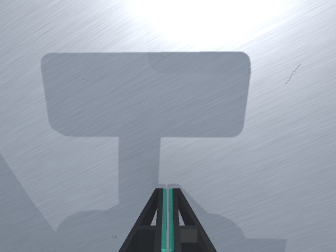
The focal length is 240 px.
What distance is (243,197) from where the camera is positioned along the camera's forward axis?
4.29 inches

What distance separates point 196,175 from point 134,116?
3.7cm

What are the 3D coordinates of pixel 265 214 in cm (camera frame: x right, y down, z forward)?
(4.5, 4.1, 11.2)

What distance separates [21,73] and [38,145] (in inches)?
1.19

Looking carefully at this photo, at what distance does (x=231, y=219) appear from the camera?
114 mm

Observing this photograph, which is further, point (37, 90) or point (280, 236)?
point (280, 236)

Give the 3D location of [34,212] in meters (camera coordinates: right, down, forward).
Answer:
(-0.064, 0.042, 0.118)

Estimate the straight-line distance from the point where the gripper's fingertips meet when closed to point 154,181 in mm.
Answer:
9

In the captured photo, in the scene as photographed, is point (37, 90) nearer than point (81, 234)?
Yes

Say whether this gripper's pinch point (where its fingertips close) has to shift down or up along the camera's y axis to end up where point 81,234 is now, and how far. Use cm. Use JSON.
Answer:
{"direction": "down", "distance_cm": 2.5}

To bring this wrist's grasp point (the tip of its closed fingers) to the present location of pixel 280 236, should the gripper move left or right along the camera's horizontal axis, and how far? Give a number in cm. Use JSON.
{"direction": "right", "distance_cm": 5.4}

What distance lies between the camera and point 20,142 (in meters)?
0.103

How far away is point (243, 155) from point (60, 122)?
2.99 inches

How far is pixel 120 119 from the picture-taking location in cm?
9.7

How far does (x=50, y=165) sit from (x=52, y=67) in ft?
0.141

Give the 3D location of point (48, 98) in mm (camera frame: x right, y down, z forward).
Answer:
(-47, -11, 95)

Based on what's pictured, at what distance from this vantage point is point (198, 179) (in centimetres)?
10.6

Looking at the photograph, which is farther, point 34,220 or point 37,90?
point 34,220

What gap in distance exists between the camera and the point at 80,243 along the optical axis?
124mm

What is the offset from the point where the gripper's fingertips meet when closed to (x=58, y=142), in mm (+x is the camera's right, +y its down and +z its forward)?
(-46, -22, 0)

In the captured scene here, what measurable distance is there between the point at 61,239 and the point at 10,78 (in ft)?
0.269

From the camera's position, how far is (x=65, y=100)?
95 millimetres

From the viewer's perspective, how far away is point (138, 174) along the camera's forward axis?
4.21 inches

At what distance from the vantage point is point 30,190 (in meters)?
0.113

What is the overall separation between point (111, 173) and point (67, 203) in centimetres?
2.8
